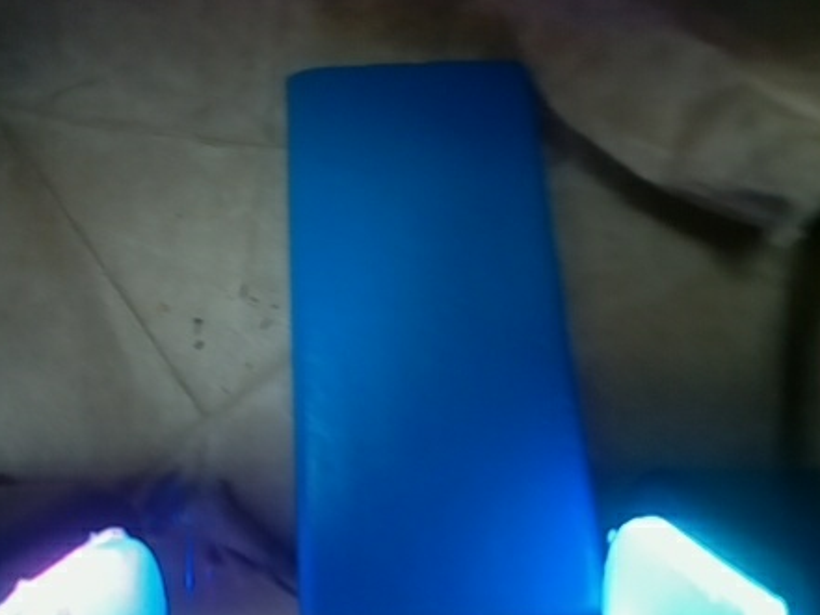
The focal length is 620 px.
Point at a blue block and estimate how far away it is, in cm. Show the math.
Position in the image: (432, 342)
Edges: (293, 348), (570, 340)
Size in the image = √((570 − 293)² + (348 − 340)²) = 277 px
Real size ≈ 2.9 cm
Distance = focal length × real size / size in the image = 620 × 2.9 / 277 = 6.5 cm
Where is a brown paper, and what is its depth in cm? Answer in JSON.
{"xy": [21, 285], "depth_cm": 7.9}
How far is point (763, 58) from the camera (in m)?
0.062
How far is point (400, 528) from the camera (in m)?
0.060
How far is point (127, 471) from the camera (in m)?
0.076
